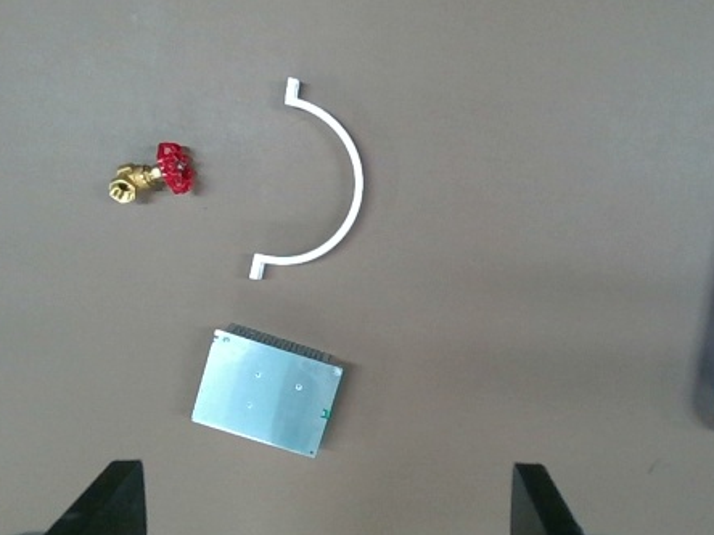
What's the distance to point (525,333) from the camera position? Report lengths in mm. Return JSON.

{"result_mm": 637}

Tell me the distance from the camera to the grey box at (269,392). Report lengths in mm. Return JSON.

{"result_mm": 615}

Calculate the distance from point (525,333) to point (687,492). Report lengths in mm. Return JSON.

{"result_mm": 249}

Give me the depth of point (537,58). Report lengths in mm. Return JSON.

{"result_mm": 600}

